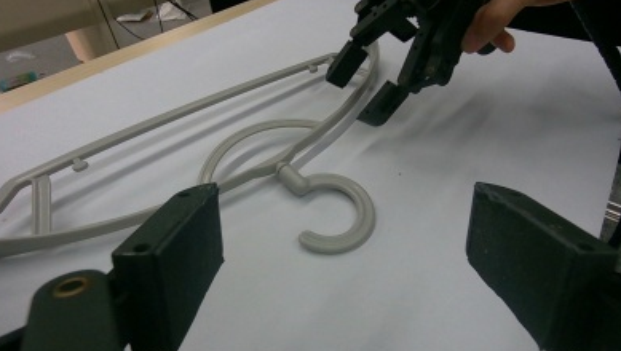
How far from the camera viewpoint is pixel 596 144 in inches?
11.69

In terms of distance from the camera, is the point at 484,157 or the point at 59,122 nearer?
the point at 484,157

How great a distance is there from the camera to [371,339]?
183mm

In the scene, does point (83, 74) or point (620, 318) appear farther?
point (83, 74)

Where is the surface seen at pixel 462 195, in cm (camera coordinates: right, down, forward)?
(11.4, 1.5, 25.8)

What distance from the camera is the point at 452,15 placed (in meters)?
0.237

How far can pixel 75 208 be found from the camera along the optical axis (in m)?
0.256

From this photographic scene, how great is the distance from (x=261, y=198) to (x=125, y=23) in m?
2.462

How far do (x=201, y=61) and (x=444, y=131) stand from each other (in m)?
0.300

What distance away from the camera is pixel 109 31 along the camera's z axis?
153.0cm

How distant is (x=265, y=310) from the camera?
7.72 inches

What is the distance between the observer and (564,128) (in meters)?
0.314

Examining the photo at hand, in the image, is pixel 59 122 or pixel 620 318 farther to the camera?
pixel 59 122

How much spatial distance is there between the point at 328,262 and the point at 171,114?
0.658ft

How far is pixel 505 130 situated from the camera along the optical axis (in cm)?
31.5

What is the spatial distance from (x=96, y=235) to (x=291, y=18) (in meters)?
0.425

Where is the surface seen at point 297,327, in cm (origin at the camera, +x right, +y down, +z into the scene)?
(-0.7, 8.3, 18.8)

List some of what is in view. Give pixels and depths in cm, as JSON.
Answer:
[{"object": "hook", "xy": [371, 216], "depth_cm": 24.0}]
